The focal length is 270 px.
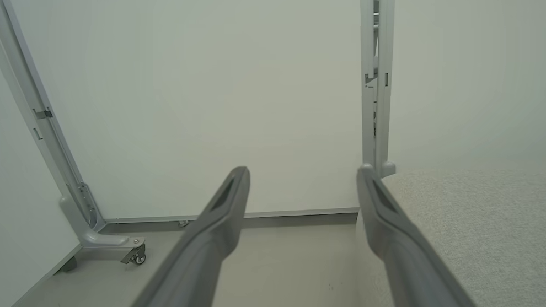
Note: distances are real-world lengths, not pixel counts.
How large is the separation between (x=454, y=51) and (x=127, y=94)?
924 mm

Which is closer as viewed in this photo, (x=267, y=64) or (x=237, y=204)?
(x=237, y=204)

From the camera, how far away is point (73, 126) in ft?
2.971

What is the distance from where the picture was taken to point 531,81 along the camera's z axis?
2.124 feet

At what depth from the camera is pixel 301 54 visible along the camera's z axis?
0.722 meters

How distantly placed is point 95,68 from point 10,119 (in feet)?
0.821

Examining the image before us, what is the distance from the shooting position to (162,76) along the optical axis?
801mm

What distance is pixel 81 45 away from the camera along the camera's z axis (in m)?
0.796

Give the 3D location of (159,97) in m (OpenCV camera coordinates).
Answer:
(-0.339, -0.166, 0.829)

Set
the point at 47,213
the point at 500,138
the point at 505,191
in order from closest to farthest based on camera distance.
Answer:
1. the point at 505,191
2. the point at 500,138
3. the point at 47,213

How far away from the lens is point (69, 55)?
2.669ft

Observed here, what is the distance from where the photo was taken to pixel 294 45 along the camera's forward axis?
716mm

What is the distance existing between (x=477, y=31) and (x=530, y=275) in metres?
0.624

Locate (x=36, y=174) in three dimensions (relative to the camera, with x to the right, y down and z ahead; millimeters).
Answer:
(-669, 59, 791)

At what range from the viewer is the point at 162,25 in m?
0.743

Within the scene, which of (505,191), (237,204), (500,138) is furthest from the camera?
(500,138)

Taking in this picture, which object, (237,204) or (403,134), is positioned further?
(403,134)

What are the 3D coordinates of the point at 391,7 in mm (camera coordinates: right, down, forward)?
(295, -362, 644)

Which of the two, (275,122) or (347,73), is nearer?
(347,73)

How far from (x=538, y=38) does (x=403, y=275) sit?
2.935 feet

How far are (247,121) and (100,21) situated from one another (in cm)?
48.6

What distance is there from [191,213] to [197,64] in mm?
512

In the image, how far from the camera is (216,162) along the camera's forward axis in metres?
0.886
